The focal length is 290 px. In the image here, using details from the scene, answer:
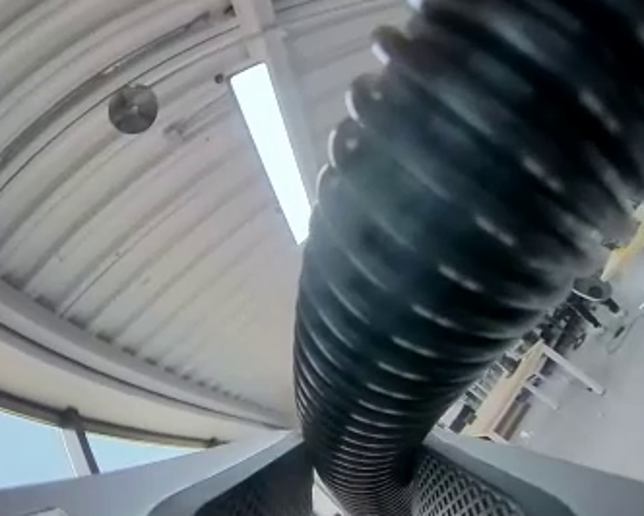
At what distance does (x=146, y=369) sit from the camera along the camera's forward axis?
6.362 ft

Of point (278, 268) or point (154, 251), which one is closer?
point (154, 251)

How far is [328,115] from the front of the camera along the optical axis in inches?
82.33

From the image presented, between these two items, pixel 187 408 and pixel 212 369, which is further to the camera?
pixel 212 369

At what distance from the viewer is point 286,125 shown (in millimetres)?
1501

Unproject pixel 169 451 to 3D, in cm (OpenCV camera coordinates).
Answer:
(-132.6, 156.5, 205.4)

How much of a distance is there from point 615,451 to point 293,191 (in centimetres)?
263.3

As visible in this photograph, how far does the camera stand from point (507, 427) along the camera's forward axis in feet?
10.40

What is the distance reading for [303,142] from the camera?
6.086ft

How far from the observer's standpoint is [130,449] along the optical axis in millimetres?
1689

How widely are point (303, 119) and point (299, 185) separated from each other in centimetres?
43.5

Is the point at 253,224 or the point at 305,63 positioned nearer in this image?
the point at 305,63

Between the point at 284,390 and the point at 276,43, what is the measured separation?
12.782 feet

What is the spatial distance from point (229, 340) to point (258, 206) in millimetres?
1287

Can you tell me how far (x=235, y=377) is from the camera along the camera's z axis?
9.667ft

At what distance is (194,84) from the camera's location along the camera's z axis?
1.40m

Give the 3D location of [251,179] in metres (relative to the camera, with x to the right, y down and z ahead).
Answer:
(-0.477, -0.526, 1.952)
